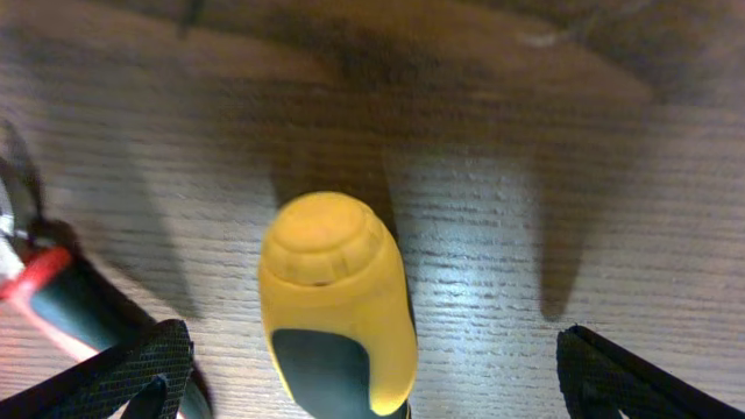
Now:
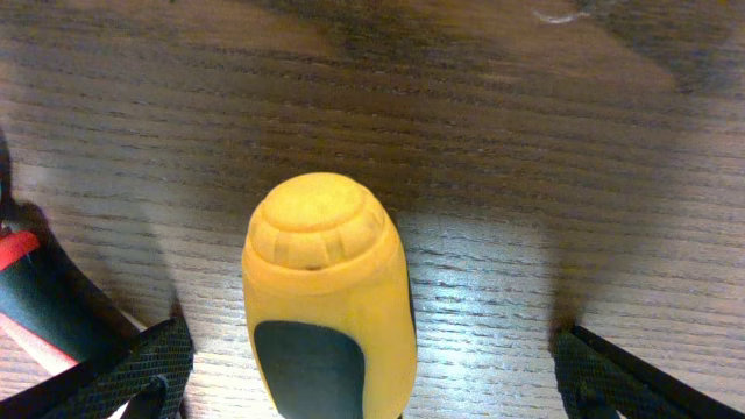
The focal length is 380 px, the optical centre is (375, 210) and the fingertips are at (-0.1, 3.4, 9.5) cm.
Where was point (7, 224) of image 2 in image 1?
[41, 240]
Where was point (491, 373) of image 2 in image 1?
[489, 357]
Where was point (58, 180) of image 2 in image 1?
[84, 200]
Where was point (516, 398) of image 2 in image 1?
[512, 380]
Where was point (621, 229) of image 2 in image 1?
[606, 228]
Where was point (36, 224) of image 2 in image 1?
[67, 239]
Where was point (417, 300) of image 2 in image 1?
[417, 296]
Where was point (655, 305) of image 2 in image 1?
[641, 294]
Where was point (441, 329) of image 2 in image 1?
[441, 321]
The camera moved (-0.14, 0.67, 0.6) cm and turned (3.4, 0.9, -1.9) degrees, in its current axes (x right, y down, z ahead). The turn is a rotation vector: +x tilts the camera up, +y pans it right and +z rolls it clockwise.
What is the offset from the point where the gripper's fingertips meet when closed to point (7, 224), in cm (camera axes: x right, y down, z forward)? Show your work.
Match in image 1: (41, 240)
Lens distortion: small
Corrected for the turn = (41, 240) rotated by (-3.4, -0.9, 1.9) degrees = (27, 252)
Parallax in y = 252 − 224 = 28 px
Pixels from centre = 252 − 210 = 42 px
Depth = (focal length × move down − pixels from centre × move ahead) ÷ parallax = (380 × 0.67 − 42 × 0.6) ÷ 28 = (254.6 − 25.2) ÷ 28 = 229.4 ÷ 28 = 8.2 cm
Right of the camera = (x − centre x) × depth ÷ focal length = (7 − 375) × 8.2 ÷ 380 = -7.9 cm
Down from the camera = (y − centre y) × depth ÷ focal length = (224 − 210) × 8.2 ÷ 380 = 0.3 cm
Offset = (right, down, depth) − fingertips = (-7.9, 0.3, 8.2) − (-0.1, 3.4, 9.5) = (-7.8, -3.1, -1.3) cm
Would closing now pinch that exact spot? no
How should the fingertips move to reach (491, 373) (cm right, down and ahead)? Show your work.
Match in image 1: (489, 357)
Lens distortion: small
Corrected for the turn = (489, 357) rotated by (-3.4, -0.9, 1.9) degrees = (480, 387)
Parallax in y = 387 − 373 = 14 px
Pixels from centre = 387 − 210 = 177 px
Depth = (focal length × move down − pixels from centre × move ahead) ÷ parallax = (380 × 0.67 − 177 × 0.6) ÷ 14 = (254.6 − 106.2) ÷ 14 = 148.4 ÷ 14 = 10.6 cm
Right of the camera = (x − centre x) × depth ÷ focal length = (491 − 375) × 10.6 ÷ 380 = 3.2 cm
Down from the camera = (y − centre y) × depth ÷ focal length = (373 − 210) × 10.6 ÷ 380 = 4.5 cm
Offset = (right, down, depth) − fingertips = (3.2, 4.5, 10.6) − (-0.1, 3.4, 9.5) = (3.3, 1.1, 1.1) cm
Would closing now pinch that exact spot? maybe
